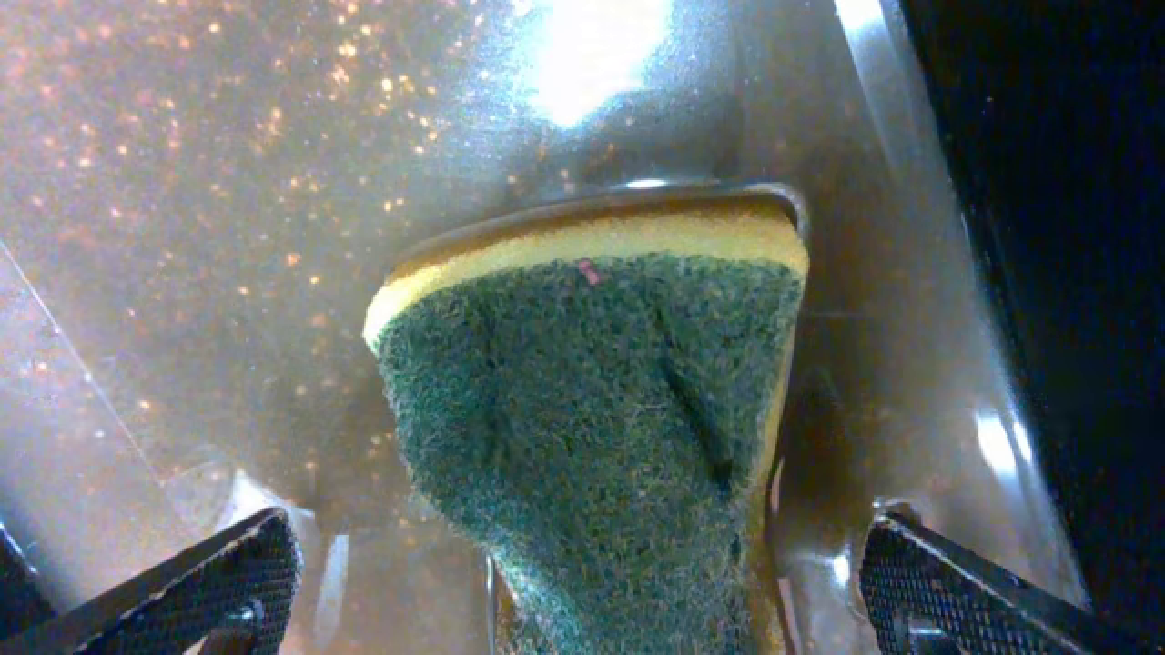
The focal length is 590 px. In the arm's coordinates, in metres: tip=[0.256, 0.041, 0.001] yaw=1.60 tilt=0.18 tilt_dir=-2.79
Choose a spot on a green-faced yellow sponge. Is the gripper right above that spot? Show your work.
Green-faced yellow sponge: pixel (583, 419)
Where the gripper would land: (576, 541)
Error right in the picture: about 0.002 m
Error up in the picture: about 0.028 m
Picture right, in the arm's axes = (cos(yaw), sin(yaw)) = (cos(1.60), sin(1.60)) = (-0.029, 1.000)
Picture up, in the arm's axes = (-sin(yaw), cos(yaw)) = (-1.000, -0.029)
Move = error right * picture right + error up * picture up = 0.002 * (-0.029, 1.000) + 0.028 * (-1.000, -0.029) = (-0.028, 0.001) m
Goal = tip + move = (0.256, 0.041) + (-0.028, 0.001) = (0.228, 0.042) m
Distance to move = sqrt((-0.028)^2 + 0.001^2) = 0.028 m
Lined up (within 0.02 m)? 0.028 >= 0.02, so no
